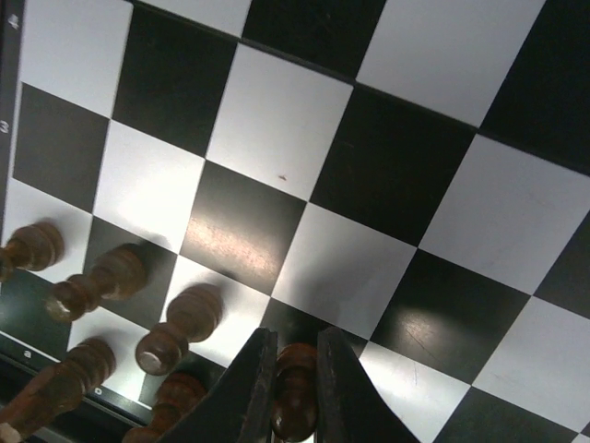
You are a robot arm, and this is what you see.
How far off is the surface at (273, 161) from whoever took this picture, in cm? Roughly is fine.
Looks like 10 centimetres.

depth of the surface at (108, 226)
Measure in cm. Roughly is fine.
It's about 11 centimetres away.

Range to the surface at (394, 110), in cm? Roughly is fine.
About 9 centimetres from the camera.

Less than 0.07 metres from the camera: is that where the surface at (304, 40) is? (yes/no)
No

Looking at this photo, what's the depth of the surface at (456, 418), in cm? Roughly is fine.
Its depth is about 11 centimetres.

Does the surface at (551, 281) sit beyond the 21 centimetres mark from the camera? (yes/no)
No

